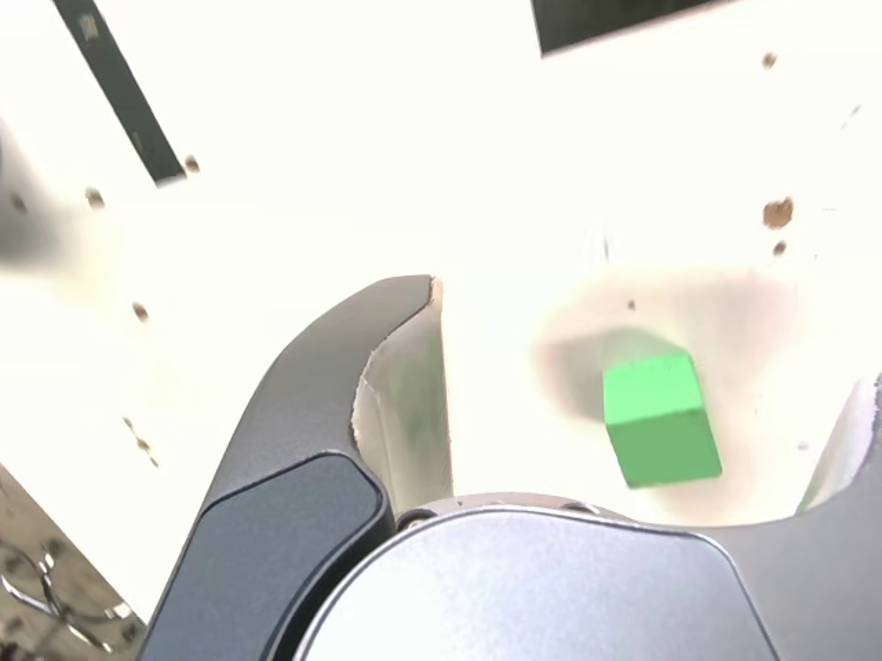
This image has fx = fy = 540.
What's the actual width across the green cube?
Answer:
Around 40 mm
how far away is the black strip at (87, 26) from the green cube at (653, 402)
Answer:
Around 291 mm
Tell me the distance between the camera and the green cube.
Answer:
Around 231 mm
